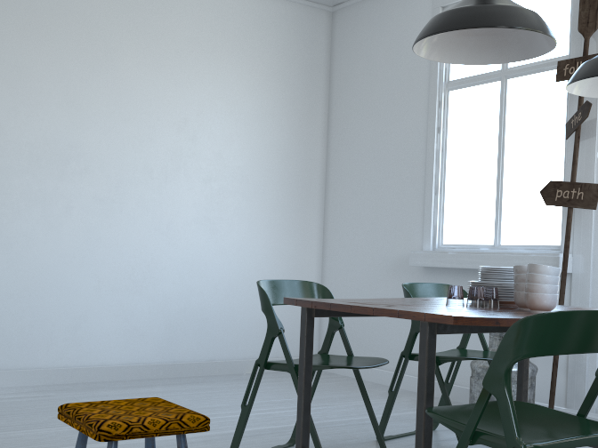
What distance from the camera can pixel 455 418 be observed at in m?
2.74

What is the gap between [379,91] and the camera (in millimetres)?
7474

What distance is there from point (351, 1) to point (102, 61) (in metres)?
2.59

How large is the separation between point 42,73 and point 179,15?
1407 mm

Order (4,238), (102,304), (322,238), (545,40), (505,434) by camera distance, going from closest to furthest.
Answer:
1. (505,434)
2. (545,40)
3. (4,238)
4. (102,304)
5. (322,238)

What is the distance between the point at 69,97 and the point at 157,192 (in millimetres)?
1096

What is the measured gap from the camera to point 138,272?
6832 mm

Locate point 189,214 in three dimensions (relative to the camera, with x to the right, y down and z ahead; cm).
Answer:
(-100, -8, 714)

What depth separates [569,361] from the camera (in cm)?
563

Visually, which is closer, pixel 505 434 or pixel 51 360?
pixel 505 434

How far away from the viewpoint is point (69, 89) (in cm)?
650

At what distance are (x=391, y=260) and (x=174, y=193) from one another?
2047 millimetres

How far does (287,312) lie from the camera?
7.77 m

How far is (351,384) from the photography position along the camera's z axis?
708 cm

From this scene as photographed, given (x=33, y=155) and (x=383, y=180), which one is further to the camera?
(x=383, y=180)

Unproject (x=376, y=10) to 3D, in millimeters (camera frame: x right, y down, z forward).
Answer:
(728, -2011, 7579)

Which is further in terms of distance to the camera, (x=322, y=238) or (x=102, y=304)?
(x=322, y=238)

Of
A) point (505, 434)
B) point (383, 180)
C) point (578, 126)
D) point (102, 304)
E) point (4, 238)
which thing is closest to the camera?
point (505, 434)

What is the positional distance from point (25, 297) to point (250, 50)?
3.12 m

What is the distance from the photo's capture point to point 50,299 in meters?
6.36

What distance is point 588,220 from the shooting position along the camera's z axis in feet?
18.3

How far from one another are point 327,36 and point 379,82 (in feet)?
3.16

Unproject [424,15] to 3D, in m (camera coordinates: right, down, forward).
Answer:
(1.10, -1.82, 7.05)
